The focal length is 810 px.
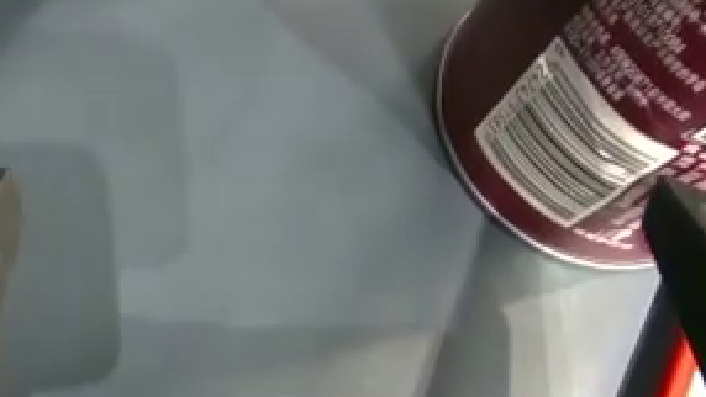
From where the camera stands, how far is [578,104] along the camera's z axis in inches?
5.03

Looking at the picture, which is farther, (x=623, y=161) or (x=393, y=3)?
(x=393, y=3)

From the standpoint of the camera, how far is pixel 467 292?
0.16 metres

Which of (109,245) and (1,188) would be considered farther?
(109,245)

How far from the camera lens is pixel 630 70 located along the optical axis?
116 mm

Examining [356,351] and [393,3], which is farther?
[393,3]

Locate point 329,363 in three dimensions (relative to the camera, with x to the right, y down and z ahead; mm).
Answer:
(-4, 30, 146)

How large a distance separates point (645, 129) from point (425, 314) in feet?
0.17

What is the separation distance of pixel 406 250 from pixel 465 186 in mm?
19

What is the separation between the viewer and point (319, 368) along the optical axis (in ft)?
0.48

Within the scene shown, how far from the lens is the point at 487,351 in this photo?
0.500 feet

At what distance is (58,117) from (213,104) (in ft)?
0.10

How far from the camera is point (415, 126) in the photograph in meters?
0.17

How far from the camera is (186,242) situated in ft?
0.49

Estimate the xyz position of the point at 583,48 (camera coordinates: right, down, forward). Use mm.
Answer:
(33, -22, 122)

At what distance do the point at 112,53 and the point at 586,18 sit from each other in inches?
3.62

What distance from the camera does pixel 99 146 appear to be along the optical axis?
0.15 meters

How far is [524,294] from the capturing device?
0.16 meters

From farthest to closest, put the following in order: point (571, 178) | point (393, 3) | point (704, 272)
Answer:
point (393, 3)
point (571, 178)
point (704, 272)

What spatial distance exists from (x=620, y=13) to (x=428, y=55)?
6.5cm

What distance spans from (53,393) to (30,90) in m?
0.06

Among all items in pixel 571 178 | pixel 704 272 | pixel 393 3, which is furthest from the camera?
pixel 393 3

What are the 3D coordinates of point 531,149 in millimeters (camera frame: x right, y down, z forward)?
(30, -8, 142)
